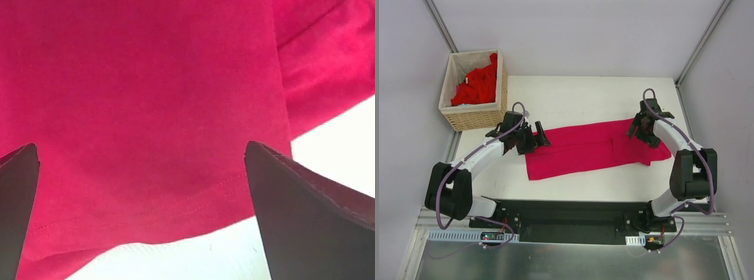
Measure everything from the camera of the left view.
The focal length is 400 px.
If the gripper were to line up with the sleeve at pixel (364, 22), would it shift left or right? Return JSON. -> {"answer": "right"}
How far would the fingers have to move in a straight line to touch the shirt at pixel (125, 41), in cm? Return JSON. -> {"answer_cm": 5.8}
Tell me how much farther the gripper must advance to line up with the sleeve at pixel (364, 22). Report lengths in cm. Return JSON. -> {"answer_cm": 5.3}
